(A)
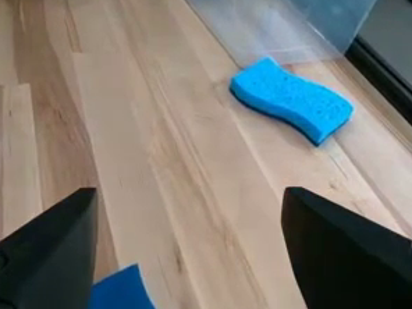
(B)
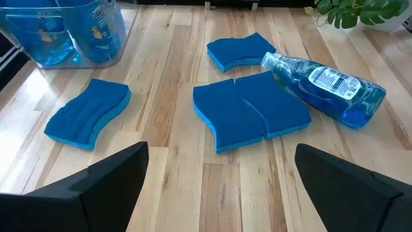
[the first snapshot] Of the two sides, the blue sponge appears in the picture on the right.
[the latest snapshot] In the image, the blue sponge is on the left.
